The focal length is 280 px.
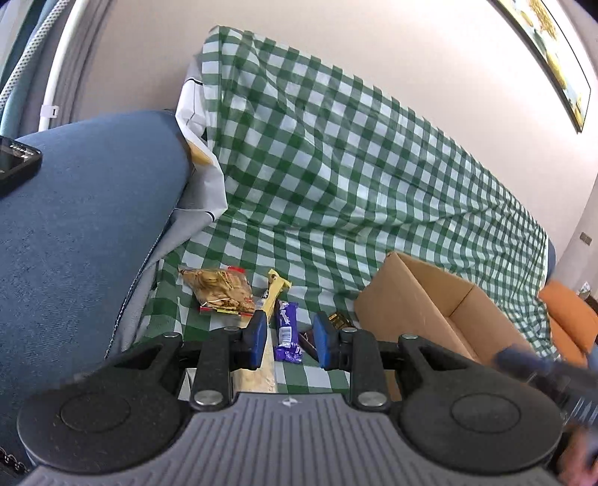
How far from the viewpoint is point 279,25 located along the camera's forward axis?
1.963ft

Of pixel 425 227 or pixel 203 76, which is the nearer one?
pixel 203 76

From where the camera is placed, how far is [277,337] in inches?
13.78

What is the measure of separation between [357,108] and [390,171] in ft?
0.611

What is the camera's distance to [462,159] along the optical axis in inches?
29.49

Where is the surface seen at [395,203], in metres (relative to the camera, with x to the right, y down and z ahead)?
(0.278, -0.124, 0.703)

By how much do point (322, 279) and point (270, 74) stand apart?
0.470 metres

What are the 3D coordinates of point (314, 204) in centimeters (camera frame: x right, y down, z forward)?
(5.2, -10.5, 64.3)

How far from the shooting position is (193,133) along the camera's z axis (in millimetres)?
443

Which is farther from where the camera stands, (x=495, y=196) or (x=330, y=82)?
(x=495, y=196)

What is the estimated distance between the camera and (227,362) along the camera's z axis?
78mm

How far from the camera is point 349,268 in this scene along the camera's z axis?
635mm

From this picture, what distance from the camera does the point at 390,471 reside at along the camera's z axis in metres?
0.037

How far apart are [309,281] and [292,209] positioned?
204mm

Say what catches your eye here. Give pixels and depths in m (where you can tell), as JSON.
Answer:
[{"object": "green checked cloth", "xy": [336, 179], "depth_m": 0.633}, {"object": "orange cushion", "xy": [572, 321]}, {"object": "yellow bar", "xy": [274, 294], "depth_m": 0.387}, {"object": "dark wrapper", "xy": [338, 321]}, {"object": "open cardboard box", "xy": [429, 310], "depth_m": 0.332}, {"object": "black phone", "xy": [14, 164]}]

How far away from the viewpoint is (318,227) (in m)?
0.661

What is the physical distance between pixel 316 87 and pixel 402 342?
652mm
